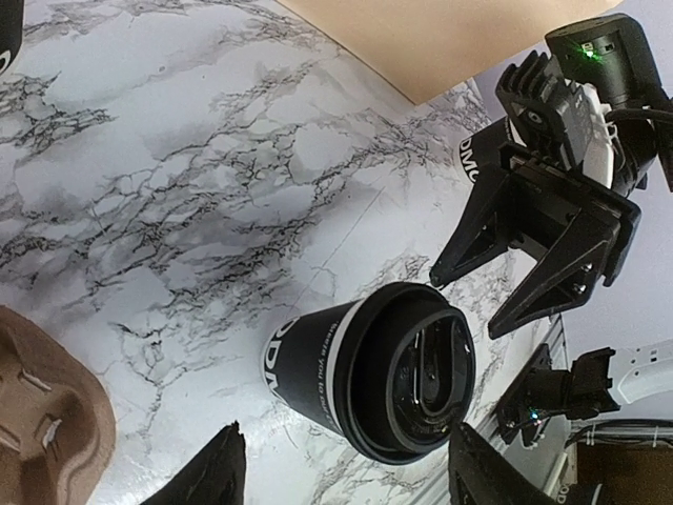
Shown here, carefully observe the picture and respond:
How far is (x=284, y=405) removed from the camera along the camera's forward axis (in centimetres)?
23.4

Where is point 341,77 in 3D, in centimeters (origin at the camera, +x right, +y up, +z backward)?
(-0.2, 18.4, -32.7)

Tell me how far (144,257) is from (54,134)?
0.103m

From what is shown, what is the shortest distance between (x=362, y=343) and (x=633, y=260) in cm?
61.3

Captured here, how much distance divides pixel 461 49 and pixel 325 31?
0.466ft

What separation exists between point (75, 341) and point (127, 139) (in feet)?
0.428

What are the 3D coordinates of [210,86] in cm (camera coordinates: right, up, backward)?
(-10.1, 13.2, -23.7)

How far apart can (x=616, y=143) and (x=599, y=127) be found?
0.070m

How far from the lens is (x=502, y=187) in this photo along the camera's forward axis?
0.188 m

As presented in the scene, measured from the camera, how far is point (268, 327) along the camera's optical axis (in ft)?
0.782

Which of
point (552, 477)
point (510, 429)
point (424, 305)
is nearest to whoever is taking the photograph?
point (424, 305)

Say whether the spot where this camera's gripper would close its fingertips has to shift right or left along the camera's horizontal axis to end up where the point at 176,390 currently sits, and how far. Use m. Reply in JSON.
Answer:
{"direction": "left", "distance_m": 0.103}

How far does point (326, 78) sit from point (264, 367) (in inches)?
10.42

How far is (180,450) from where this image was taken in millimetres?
184

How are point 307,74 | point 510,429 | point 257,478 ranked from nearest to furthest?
point 257,478
point 307,74
point 510,429

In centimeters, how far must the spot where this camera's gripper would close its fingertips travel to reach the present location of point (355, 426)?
4.7

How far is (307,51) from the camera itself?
305 mm

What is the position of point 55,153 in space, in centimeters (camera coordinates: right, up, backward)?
(-17.8, 6.6, -16.3)

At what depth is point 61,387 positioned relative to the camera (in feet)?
0.437

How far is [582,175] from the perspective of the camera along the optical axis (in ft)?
0.550

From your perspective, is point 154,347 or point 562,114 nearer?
point 562,114

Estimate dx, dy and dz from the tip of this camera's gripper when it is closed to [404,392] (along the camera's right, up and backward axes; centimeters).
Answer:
(2.5, -0.2, -4.7)

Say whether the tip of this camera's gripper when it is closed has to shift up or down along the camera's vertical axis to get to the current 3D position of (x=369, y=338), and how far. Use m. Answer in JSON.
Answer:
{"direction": "up", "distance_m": 0.021}

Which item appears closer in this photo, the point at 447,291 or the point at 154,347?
the point at 154,347

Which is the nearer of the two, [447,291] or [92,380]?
[92,380]

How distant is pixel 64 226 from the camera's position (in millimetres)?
164

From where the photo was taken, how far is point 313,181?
0.284 m
